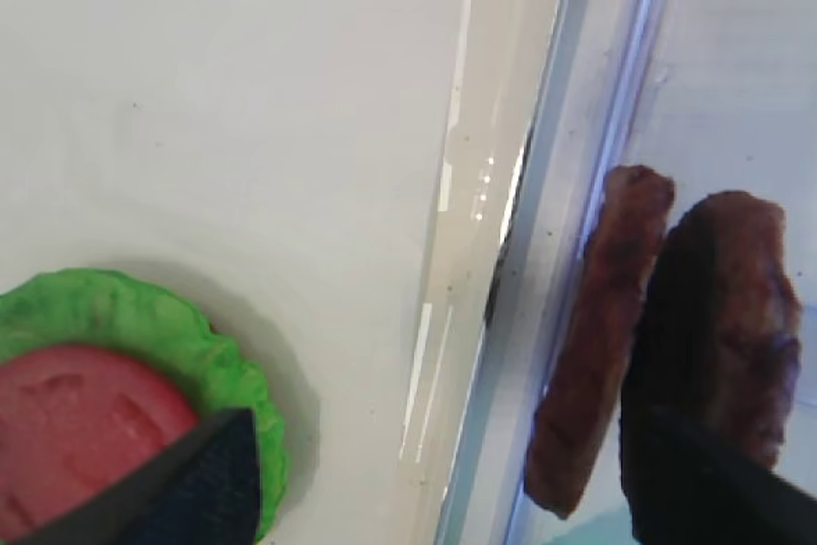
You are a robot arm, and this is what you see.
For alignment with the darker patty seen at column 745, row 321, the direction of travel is right.
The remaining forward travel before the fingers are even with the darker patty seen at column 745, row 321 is 0.016 m.
